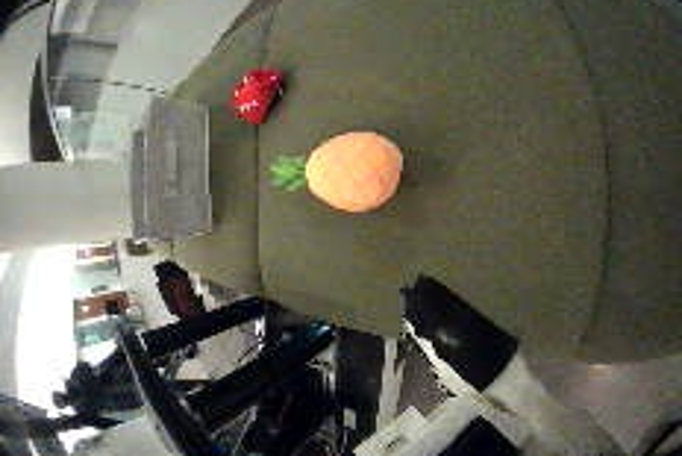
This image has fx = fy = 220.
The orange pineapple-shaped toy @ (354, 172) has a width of 7 cm.
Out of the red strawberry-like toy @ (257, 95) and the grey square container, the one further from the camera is the grey square container.
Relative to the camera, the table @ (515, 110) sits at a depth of 19 cm.
